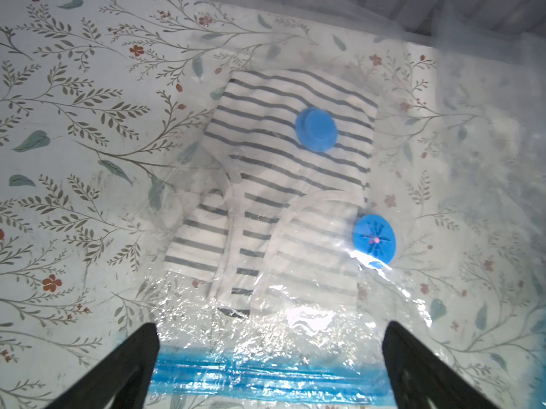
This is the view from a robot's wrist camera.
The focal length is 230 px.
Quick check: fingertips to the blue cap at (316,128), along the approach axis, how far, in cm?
Around 22.1 cm
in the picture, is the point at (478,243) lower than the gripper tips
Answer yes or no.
No
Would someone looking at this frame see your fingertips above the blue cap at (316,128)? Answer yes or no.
No
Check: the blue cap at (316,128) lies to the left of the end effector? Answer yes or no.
No
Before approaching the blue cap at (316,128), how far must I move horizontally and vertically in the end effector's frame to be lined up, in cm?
Right: 5.6 cm and up: 3.9 cm
